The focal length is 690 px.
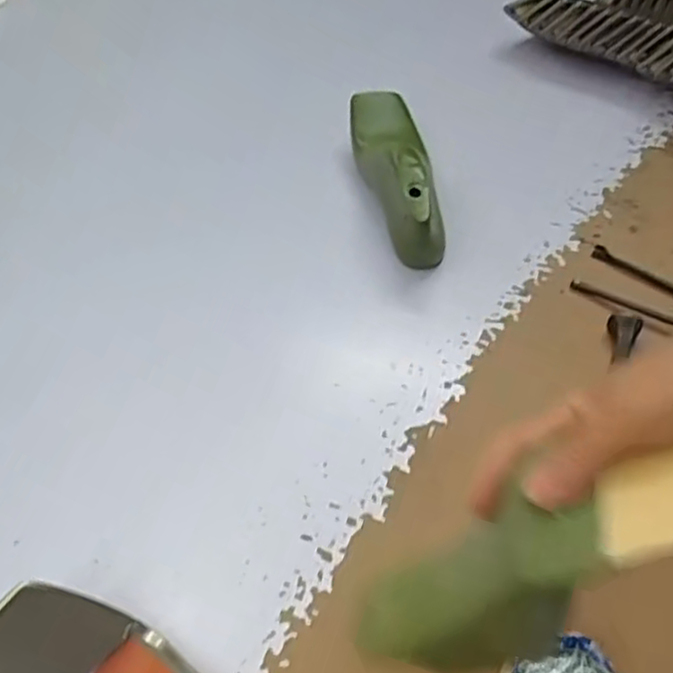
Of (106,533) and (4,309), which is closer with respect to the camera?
(106,533)

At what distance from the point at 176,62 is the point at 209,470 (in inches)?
33.52

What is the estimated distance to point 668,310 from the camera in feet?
1.977

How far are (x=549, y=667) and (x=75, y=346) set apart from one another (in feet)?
1.554

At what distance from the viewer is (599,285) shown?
2.062ft

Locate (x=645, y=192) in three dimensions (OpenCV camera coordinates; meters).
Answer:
(0.320, -0.149, 0.708)

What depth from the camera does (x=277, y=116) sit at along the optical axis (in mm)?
1191

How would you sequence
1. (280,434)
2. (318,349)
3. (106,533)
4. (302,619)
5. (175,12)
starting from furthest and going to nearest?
(175,12)
(318,349)
(280,434)
(106,533)
(302,619)

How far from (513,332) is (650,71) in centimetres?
37.6

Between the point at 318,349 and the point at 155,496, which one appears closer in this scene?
the point at 155,496

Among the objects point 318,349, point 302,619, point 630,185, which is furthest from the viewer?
point 630,185

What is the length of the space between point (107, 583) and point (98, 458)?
110mm

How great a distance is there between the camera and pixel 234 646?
1.535ft

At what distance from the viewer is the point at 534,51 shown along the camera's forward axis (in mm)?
863

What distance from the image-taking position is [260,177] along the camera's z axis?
121.5 cm

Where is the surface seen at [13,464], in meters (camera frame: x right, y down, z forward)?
(-0.256, 0.102, 0.562)

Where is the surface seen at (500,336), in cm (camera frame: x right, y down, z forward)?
(14.6, 0.0, 61.0)

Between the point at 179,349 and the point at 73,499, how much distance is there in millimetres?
171

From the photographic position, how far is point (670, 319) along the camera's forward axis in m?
0.598

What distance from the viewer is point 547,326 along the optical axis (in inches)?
24.23

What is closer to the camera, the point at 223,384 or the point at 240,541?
the point at 240,541

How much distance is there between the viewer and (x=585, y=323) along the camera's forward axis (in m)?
0.609

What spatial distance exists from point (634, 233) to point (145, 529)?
1.698 ft
